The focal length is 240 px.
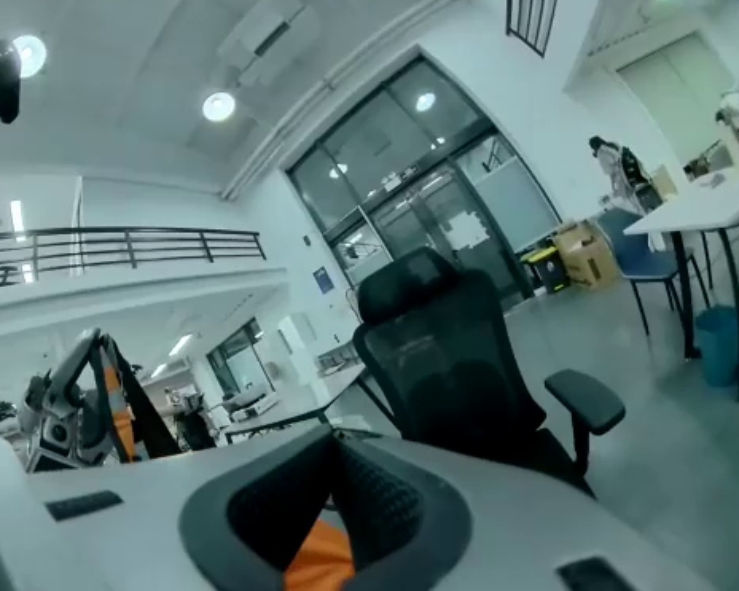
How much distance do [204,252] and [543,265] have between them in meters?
5.203

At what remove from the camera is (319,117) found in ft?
12.694

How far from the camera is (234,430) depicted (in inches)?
54.47

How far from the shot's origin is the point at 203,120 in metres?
3.470

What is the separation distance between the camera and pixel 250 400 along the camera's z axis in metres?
1.639

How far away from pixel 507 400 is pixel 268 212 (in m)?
5.171

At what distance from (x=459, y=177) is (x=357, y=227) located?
191.4 centimetres

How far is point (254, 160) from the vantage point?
405.5 cm

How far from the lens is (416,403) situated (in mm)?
773

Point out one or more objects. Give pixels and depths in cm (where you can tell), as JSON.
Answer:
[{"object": "bag", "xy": [317, 580]}, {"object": "chair", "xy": [449, 367], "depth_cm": 76.1}]

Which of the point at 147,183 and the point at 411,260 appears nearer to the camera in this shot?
the point at 411,260

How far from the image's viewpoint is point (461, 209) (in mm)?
3648

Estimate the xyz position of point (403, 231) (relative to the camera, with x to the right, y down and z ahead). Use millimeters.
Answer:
(588, -1073, 4037)

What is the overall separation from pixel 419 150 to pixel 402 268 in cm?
388.9

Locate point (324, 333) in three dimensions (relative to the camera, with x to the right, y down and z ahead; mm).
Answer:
(-873, 744, 4563)

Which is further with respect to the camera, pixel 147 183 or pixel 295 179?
pixel 295 179

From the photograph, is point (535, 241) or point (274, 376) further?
point (274, 376)

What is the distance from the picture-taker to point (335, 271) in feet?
14.167
